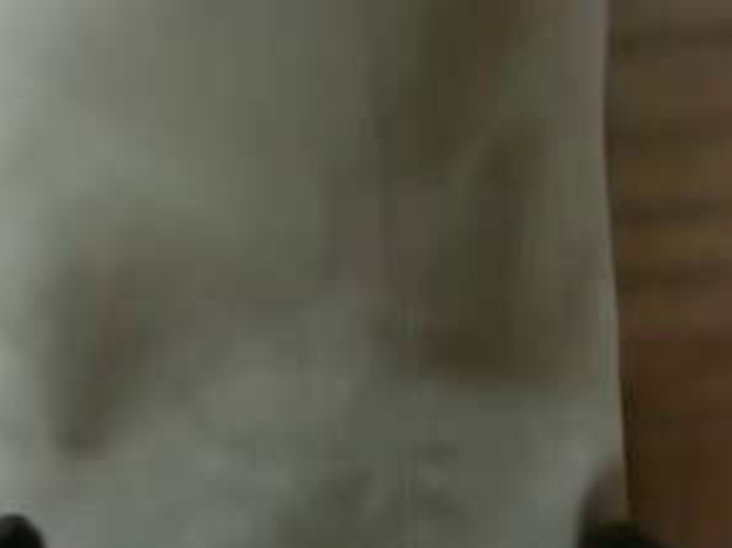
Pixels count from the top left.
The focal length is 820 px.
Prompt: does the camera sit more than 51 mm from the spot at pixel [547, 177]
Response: Yes

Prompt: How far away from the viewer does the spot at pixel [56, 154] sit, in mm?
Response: I'd estimate 103 mm.

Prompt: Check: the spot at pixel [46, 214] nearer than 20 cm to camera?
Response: Yes

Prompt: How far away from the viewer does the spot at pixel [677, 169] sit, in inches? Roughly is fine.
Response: Maybe 4 in.

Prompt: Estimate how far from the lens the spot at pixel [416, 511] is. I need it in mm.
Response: Its depth is about 121 mm.

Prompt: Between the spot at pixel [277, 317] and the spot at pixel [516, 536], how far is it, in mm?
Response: Roughly 49 mm.

